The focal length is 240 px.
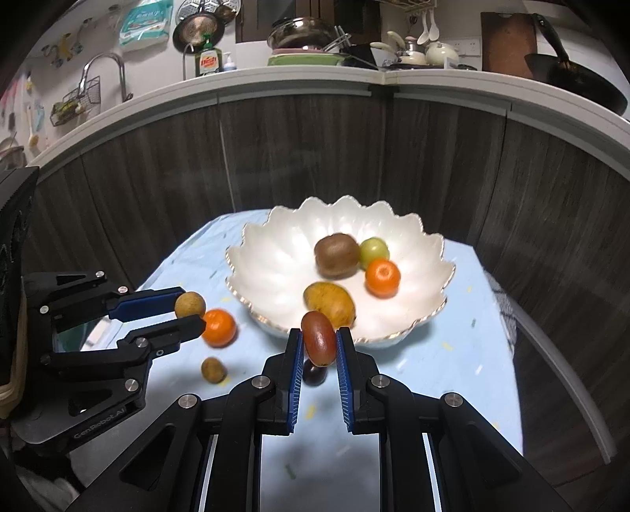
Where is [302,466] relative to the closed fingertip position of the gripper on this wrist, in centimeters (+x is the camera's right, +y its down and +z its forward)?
(-1.5, 13.2, 3.2)

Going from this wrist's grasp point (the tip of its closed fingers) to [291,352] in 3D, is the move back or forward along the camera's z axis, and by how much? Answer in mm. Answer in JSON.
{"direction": "back", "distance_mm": 30}

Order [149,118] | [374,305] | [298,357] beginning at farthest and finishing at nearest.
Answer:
[149,118]
[374,305]
[298,357]

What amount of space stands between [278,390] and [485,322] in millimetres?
304

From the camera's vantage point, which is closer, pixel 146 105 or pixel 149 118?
pixel 146 105

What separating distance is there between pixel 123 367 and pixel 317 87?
64.6 cm

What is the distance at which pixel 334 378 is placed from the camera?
0.234 meters

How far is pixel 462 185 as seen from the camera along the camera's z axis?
41.8 centimetres

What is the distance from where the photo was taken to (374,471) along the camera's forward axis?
0.154 m

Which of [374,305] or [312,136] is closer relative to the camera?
[374,305]

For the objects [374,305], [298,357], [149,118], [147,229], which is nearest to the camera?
[298,357]

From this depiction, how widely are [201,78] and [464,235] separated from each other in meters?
0.673

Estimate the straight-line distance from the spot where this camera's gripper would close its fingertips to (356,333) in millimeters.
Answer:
145

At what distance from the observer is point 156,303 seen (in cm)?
13.7

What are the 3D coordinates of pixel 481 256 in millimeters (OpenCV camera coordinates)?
(332, -31, 418)

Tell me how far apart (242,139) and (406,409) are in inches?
23.98

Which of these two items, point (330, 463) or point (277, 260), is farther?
point (277, 260)

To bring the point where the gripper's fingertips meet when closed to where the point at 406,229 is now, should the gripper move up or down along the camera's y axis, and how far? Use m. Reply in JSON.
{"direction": "up", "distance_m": 0.104}

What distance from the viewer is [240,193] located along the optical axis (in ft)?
1.933

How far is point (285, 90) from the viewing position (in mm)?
460

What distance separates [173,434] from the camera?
0.054 metres

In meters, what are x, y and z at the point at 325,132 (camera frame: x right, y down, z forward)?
(0.016, -0.365, 0.560)

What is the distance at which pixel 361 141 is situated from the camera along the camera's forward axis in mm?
606

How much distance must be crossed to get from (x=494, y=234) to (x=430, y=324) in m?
0.257

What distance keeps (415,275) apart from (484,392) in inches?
7.22

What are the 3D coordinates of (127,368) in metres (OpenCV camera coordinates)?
(-0.095, 0.048, 0.085)

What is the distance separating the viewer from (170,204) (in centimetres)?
52.7
